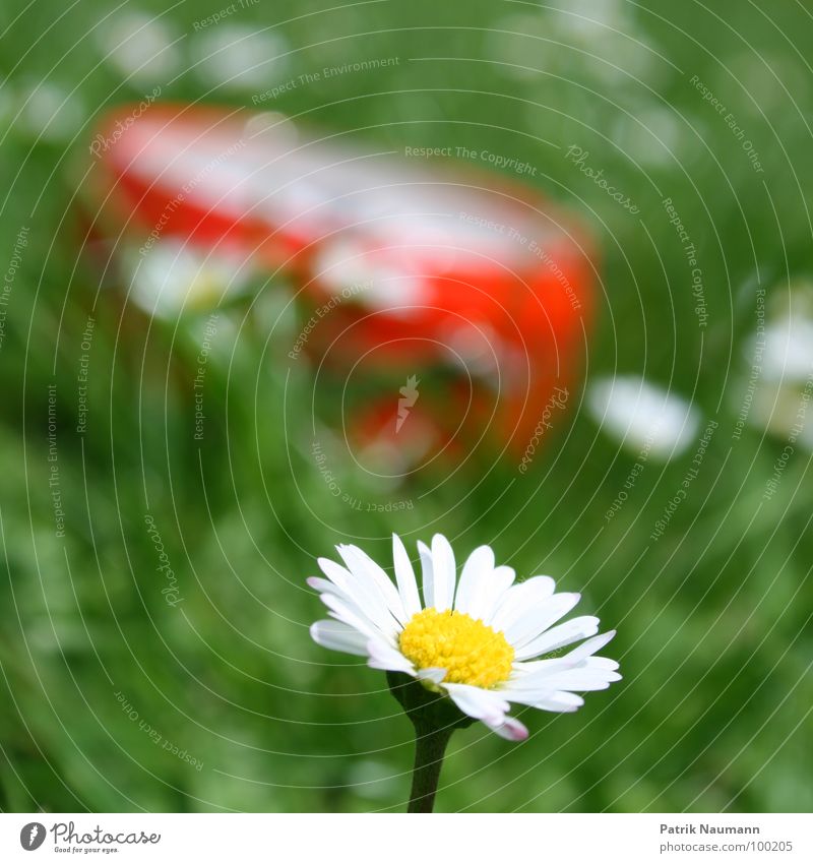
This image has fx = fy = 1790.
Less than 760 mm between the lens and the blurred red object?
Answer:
Yes
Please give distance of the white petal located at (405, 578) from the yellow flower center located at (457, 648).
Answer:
8 mm
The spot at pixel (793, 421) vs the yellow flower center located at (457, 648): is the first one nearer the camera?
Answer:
No
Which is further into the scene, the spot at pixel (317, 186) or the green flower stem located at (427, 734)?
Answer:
The spot at pixel (317, 186)
